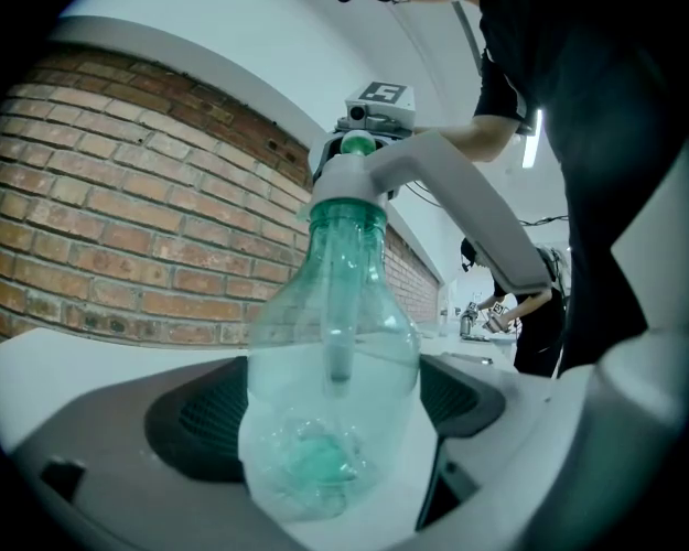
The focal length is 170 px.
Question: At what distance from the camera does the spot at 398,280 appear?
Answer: 1.204 m.

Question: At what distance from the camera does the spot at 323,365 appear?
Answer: 0.068 m.

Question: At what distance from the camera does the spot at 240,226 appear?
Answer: 0.378 m.

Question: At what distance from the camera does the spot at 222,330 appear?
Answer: 0.329 m.

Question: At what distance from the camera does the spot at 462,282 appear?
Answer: 3.249 m.

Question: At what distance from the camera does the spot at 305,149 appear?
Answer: 0.545 m.

